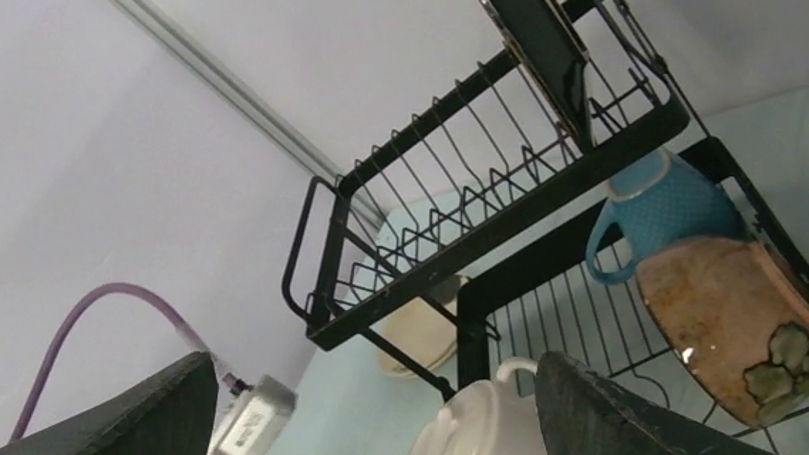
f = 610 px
> To grasp the brown bowl at (741,324), what opening width is needed?
(A) 17.2 centimeters
(B) 7.9 centimeters
(C) 37.6 centimeters
(D) 3.6 centimeters
(B)
> What's the real length of the brown bowl at (741,324), longest dimension?
(A) 11.4 centimeters
(B) 26.4 centimeters
(C) 17.3 centimeters
(D) 40.1 centimeters
(A)
> Which one is more in the foreground, the brown bowl at (741,324) or the blue mug at (666,205)?
(A) the brown bowl
(B) the blue mug
(A)
